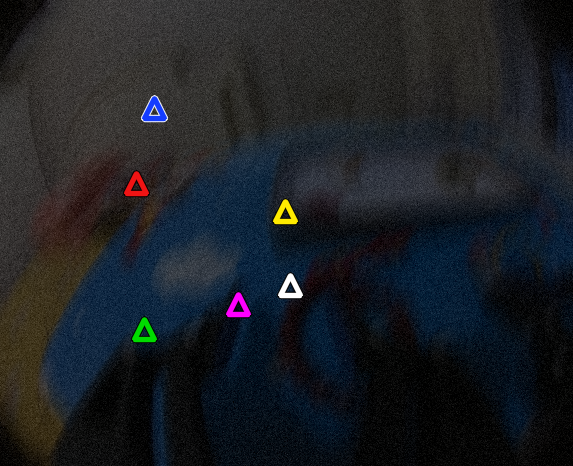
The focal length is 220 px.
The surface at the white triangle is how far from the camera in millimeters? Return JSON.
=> {"estimate_mm": 145}
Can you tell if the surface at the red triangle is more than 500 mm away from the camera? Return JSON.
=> {"estimate": true}
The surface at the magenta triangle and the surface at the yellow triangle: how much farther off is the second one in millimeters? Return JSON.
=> {"estimate_mm": 87}
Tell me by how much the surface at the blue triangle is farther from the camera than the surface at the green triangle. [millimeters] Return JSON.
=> {"estimate_mm": 678}
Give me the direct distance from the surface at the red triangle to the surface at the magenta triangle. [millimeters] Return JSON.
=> {"estimate_mm": 741}
